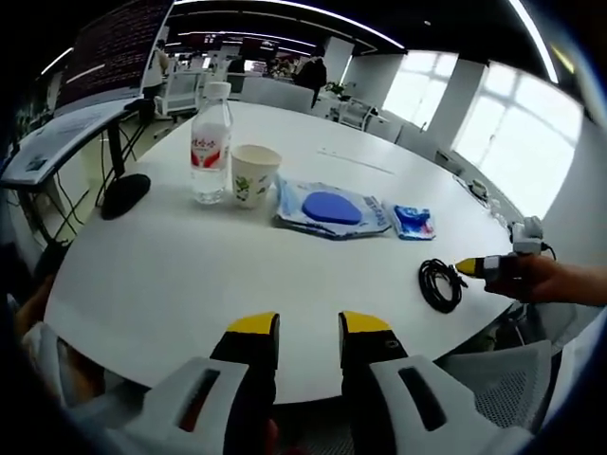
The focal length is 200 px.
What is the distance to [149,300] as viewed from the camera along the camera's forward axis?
0.486 ft

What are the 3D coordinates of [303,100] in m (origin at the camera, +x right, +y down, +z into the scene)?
(-0.032, -0.765, 1.053)

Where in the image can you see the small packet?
(413,221)

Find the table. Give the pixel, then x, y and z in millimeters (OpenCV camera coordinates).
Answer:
[171, 275], at (-153, 54, 179)

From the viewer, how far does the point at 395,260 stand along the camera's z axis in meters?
0.311

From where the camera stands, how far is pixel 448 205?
0.644 meters

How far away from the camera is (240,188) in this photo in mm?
267

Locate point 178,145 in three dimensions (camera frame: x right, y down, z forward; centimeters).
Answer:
(-32.2, -19.9, 38.9)

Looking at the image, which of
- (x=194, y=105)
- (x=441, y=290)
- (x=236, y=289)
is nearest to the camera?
(x=236, y=289)

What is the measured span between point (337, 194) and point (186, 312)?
1.043ft

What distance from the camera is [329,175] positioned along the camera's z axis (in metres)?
0.467

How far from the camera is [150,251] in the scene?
0.186 meters

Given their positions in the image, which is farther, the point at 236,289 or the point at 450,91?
the point at 450,91

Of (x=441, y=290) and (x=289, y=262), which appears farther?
(x=441, y=290)

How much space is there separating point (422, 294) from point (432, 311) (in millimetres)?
34

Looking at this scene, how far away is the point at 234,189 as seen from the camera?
0.275 m

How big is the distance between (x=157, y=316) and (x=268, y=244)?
16.6 cm

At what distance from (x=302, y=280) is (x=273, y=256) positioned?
47 mm

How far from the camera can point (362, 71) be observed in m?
4.649
